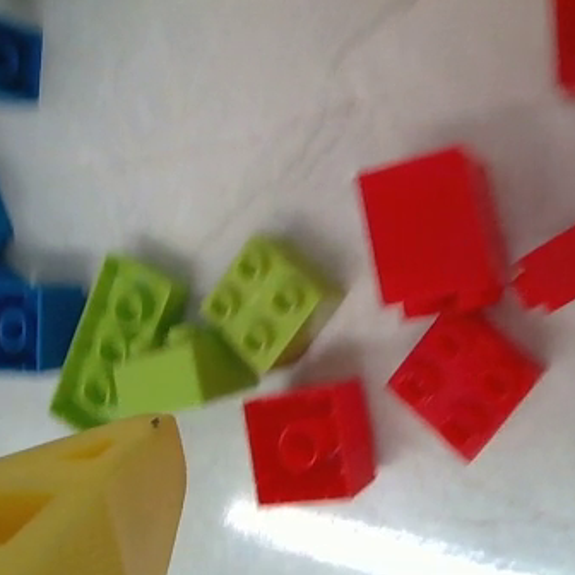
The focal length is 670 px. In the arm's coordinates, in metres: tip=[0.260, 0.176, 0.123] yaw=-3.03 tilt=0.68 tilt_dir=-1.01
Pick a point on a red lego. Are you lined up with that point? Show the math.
Red lego: at (466, 375)
Where the gripper would land if lowered straight down: (514, 372)
Error right in the picture ~ -0.014 m
Error up in the picture ~ -0.001 m
Picture right, in the arm's axes = (cos(yaw), sin(yaw)) = (cos(-3.03), sin(-3.03)) = (-0.994, -0.111)
Picture up, in the arm's axes = (-sin(yaw), cos(yaw)) = (0.111, -0.994)
Move = error right * picture right + error up * picture up = -0.014 * (-0.994, -0.111) + (-0.001) * (0.111, -0.994) = (0.014, 0.003) m
Goal = tip + move = (0.260, 0.176) + (0.014, 0.003) = (0.274, 0.179) m
Distance to move = sqrt(0.014**2 + 0.003**2) = 0.014 m
Lined up (within 0.02 m)? 0.014 < 0.02, so yes
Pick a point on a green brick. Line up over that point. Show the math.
Green brick: at (195, 370)
Where the gripper would land if lowered straight down: (514, 372)
Error right in the picture ~ -0.094 m
Error up in the picture ~ -0.001 m
Picture right, in the arm's axes = (cos(yaw), sin(yaw)) = (cos(-3.03), sin(-3.03)) = (-0.994, -0.111)
Picture up, in the arm's axes = (-sin(yaw), cos(yaw)) = (0.111, -0.994)
Move = error right * picture right + error up * picture up = -0.094 * (-0.994, -0.111) + (-0.001) * (0.111, -0.994) = (0.093, 0.011) m
Goal = tip + move = (0.260, 0.176) + (0.093, 0.011) = (0.353, 0.187) m
Distance to move = sqrt(0.093**2 + 0.011**2) = 0.094 m
Lined up before the move (within 0.02 m)? 0.094 >= 0.02, so no
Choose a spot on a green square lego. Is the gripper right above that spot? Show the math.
Green square lego: at (267, 307)
Where the gripper would land if lowered straight down: (514, 372)
Error right in the picture ~ -0.076 m
Error up in the picture ~ 0.018 m
Picture right, in the arm's axes = (cos(yaw), sin(yaw)) = (cos(-3.03), sin(-3.03)) = (-0.994, -0.111)
Picture up, in the arm's axes = (-sin(yaw), cos(yaw)) = (0.111, -0.994)
Move = error right * picture right + error up * picture up = -0.076 * (-0.994, -0.111) + 0.018 * (0.111, -0.994) = (0.078, -0.009) m
Goal = tip + move = (0.260, 0.176) + (0.078, -0.009) = (0.338, 0.167) m
Distance to move = sqrt(0.078**2 + (-0.009)**2) = 0.079 m
Lined up (within 0.02 m)? 0.079 >= 0.02, so no
